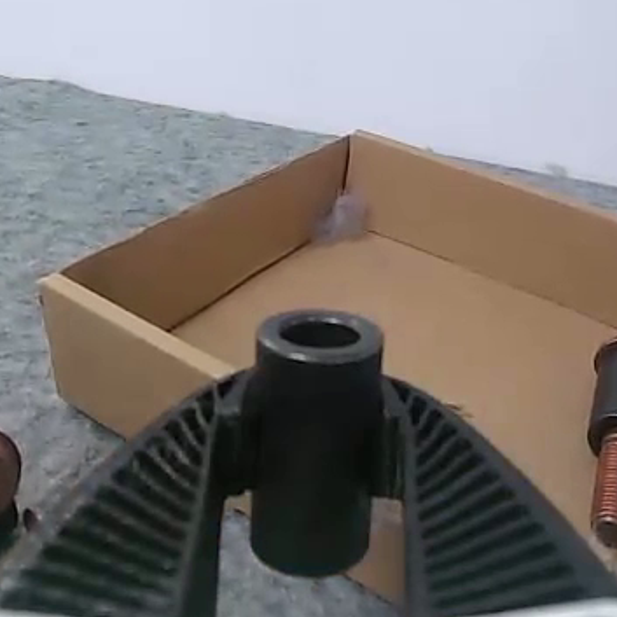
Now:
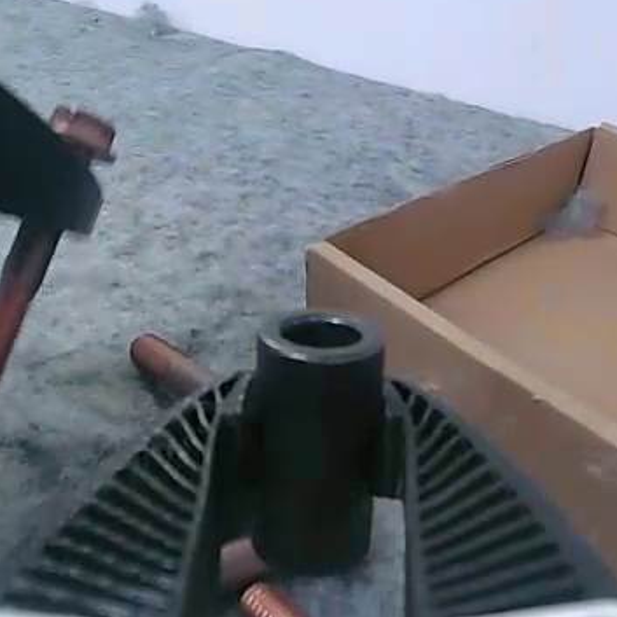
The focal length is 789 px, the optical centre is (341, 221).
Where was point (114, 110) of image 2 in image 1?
out of view
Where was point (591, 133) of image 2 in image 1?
[348, 140]
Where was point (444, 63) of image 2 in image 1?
[224, 82]
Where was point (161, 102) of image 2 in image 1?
out of view
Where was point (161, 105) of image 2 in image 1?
out of view
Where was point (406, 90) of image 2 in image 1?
[188, 111]
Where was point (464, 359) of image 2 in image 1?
[195, 373]
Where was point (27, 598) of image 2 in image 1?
on the gripper
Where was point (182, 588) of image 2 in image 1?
on the gripper
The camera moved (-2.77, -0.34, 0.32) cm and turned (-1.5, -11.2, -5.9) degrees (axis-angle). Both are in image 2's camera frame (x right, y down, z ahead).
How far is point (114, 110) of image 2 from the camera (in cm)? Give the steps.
Same point in image 1: out of view, so can't triangulate
Depth by eye ≈ 39.1 cm
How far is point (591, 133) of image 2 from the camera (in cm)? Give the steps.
Same point in image 1: (348, 140)
Lens distortion: small
Without the rotation = (348, 140) rotated by (1.5, 11.2, 5.9) degrees = (514, 126)
Parallax in x = 514 - 591 = -77 px
Pixels from centre = 514 - 341 = 173 px
Depth = (focal length * move right - pixels from centre * move ahead) / parallax = (789 * (-2.77) - 173 * 0.32) / (-77) = (-2185.53 - 55.36) / (-77) = -2240.89 / (-77) = 29.1 cm
